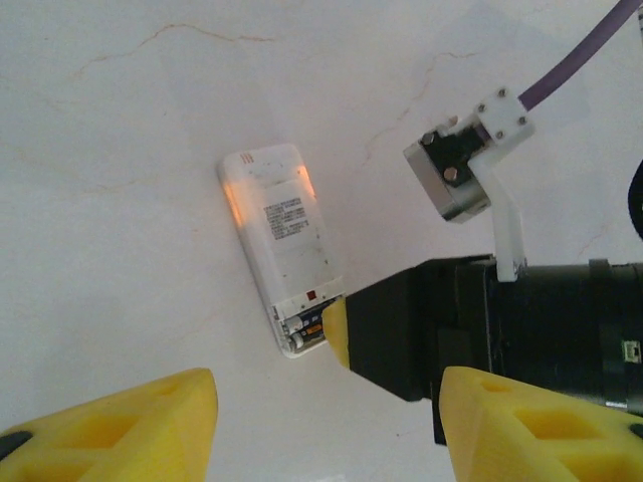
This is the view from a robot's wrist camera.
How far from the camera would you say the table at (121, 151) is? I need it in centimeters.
21.5 centimeters
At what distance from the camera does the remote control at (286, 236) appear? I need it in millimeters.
237 millimeters
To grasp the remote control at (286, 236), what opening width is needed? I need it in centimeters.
5.1 centimeters
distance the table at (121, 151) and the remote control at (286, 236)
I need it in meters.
0.103 meters
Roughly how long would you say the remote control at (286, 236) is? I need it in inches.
4.9 inches
